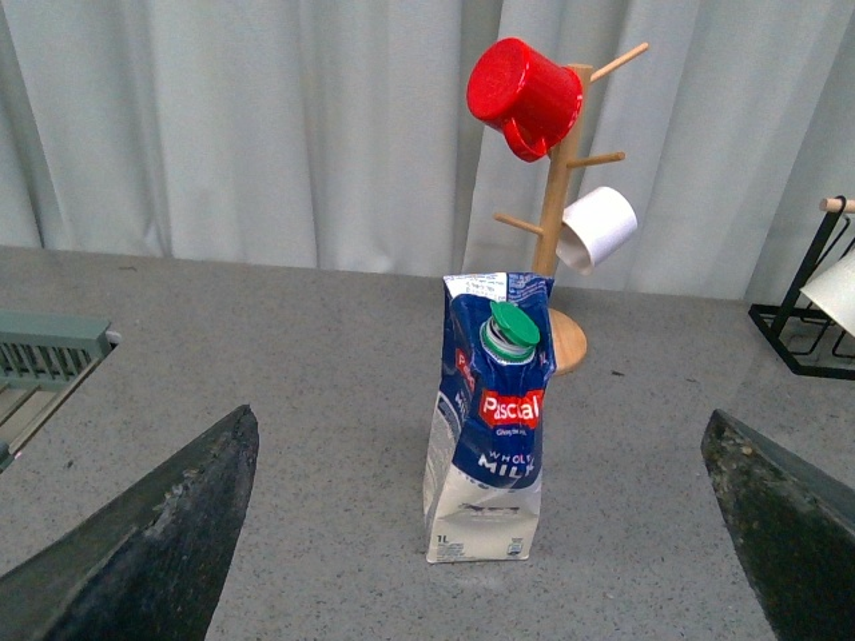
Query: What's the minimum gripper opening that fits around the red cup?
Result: Approx. 9.3 centimetres.
